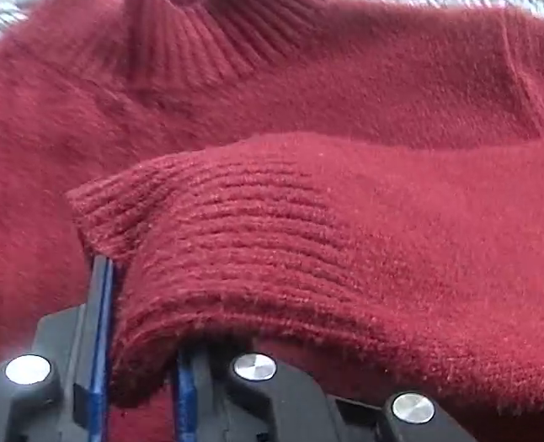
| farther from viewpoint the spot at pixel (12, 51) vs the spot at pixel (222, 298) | spot at pixel (12, 51) |
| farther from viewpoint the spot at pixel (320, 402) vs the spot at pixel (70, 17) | spot at pixel (70, 17) |
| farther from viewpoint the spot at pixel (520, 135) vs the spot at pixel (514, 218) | spot at pixel (520, 135) |
